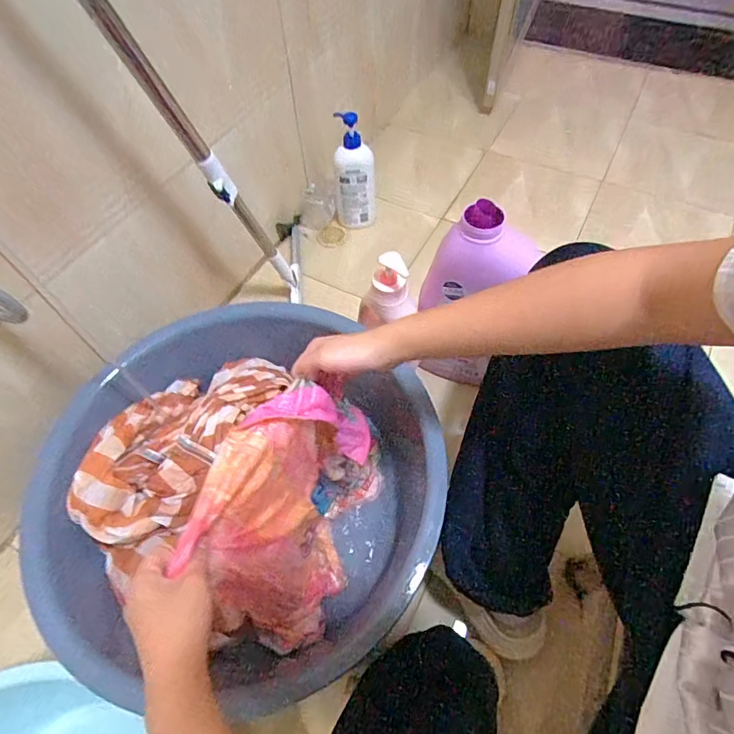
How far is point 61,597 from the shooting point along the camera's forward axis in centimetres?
49.9

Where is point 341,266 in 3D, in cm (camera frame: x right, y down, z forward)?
(-5.9, -23.7, 108.3)

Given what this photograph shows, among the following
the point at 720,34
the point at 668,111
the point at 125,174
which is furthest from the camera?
the point at 720,34

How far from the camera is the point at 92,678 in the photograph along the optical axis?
0.453m

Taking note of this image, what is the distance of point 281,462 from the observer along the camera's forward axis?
0.484 meters

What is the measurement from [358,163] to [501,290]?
2.130 ft

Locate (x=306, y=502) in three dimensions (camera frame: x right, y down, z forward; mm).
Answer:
(-79, 177, 595)

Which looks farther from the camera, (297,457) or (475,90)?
(475,90)

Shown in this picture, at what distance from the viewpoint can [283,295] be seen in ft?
3.199

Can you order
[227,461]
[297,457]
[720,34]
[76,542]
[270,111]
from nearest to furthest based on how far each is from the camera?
[227,461] < [297,457] < [76,542] < [270,111] < [720,34]

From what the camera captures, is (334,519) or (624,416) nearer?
(624,416)

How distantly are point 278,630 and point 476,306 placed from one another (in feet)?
1.593

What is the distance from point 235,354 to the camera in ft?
2.400

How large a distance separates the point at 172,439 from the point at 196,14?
2.069ft

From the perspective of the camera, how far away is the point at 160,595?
354 millimetres

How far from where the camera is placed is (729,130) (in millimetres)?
1190

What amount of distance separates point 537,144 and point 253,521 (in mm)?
1282

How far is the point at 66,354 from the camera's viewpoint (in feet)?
2.182

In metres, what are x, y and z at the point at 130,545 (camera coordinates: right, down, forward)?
(-0.307, 0.231, 0.594)

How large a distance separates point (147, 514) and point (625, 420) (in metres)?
0.583

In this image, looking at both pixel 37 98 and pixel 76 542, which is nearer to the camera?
pixel 37 98

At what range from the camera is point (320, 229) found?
1.031 m

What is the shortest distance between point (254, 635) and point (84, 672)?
0.187 meters
